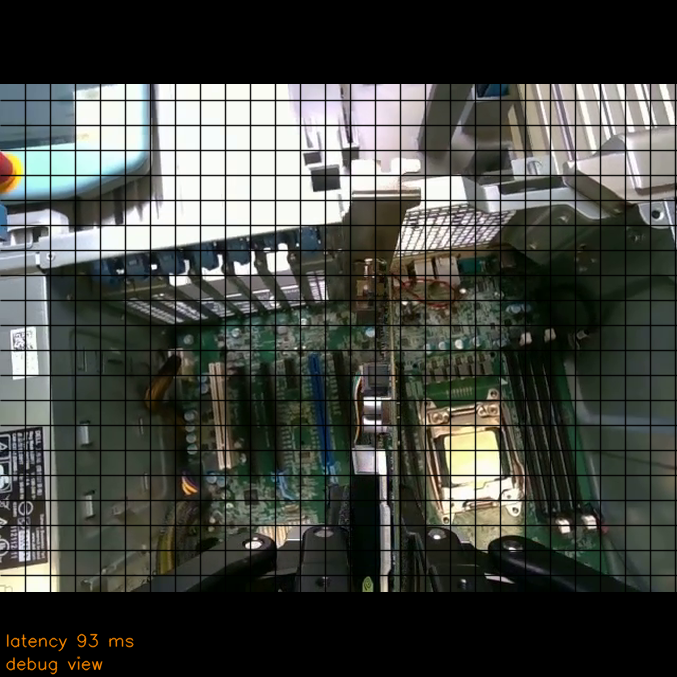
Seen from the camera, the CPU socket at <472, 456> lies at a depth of 33 centimeters.
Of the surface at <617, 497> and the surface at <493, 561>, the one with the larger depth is the surface at <617, 497>.
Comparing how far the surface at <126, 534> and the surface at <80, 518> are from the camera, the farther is the surface at <126, 534>.
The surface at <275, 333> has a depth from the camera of 36 centimeters.
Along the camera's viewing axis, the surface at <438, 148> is 39 centimeters out.
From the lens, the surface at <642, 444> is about 26 centimeters away.
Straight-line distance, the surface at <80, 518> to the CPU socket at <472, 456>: 27 centimeters.
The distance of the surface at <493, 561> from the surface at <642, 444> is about 24 centimeters.
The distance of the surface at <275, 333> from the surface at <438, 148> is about 23 centimeters.
